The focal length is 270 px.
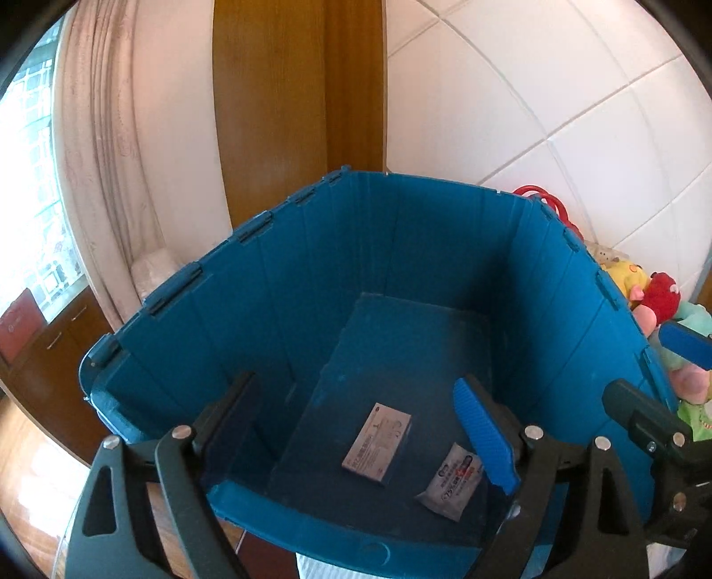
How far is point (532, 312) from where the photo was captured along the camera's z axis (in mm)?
361

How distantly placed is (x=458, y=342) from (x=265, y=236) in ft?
1.427

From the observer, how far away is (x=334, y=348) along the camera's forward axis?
1.743ft

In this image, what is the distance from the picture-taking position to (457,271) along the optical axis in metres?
0.575

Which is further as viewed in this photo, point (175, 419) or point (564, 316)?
point (564, 316)

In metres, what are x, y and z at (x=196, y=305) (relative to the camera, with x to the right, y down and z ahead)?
(-0.132, 0.003, 0.202)

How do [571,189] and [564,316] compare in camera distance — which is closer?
[564,316]

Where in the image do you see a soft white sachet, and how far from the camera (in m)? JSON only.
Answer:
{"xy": [452, 483], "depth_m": 0.304}

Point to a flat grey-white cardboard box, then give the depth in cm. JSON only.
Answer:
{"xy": [377, 443], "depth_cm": 36.4}

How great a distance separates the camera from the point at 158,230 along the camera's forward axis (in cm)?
97.5

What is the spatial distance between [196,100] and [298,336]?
905 mm

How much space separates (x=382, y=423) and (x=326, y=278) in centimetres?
25.0

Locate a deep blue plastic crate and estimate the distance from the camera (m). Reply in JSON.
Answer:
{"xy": [337, 249], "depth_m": 0.482}

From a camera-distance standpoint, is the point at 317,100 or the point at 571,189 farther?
the point at 571,189

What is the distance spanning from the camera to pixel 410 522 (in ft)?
0.901

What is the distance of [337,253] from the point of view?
48.4cm

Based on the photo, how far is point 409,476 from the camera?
0.330 meters

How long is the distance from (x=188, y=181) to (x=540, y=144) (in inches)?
45.84

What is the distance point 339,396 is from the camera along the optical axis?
44.6 cm

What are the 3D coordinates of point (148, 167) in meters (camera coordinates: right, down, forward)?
(-0.875, -0.570, 0.809)
